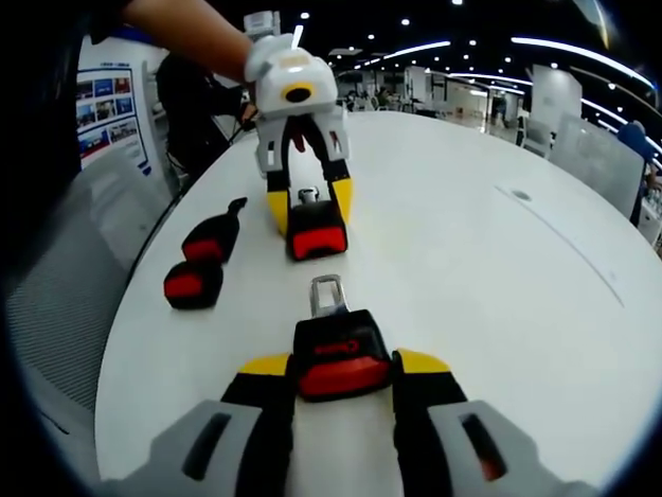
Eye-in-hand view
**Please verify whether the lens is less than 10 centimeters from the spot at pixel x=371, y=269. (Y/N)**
N

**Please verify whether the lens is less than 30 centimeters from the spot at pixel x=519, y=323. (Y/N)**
Y

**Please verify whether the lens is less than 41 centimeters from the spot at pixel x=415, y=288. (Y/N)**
Y

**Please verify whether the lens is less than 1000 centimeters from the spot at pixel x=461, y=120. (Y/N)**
Y

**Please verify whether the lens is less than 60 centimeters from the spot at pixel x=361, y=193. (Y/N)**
Y

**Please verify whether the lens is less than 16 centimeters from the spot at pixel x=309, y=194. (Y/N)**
N

